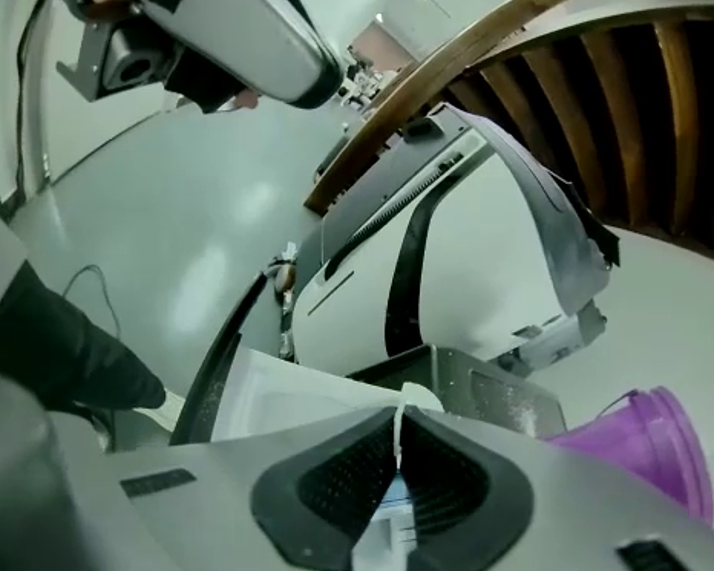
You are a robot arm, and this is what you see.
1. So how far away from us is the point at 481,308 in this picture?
0.383 meters
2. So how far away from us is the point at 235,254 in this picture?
1.015 meters
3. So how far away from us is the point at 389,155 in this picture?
0.644 meters
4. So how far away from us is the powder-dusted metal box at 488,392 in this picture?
0.216 meters
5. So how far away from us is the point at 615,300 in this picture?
0.844 meters
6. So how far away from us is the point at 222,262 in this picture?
0.965 meters
